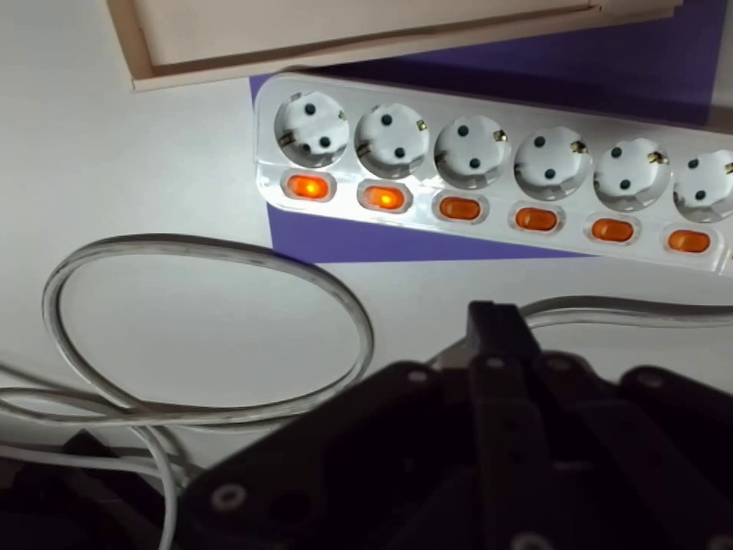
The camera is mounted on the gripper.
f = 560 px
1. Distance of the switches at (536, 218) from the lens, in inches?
Approximately 11.8 in
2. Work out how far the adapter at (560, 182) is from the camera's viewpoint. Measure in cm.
Approximately 30.5 cm
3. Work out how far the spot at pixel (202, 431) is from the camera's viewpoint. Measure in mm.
Approximately 419 mm
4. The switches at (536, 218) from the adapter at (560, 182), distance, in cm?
Approximately 2.6 cm
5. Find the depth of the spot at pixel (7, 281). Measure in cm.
Approximately 39.0 cm
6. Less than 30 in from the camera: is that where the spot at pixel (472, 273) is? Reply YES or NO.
YES
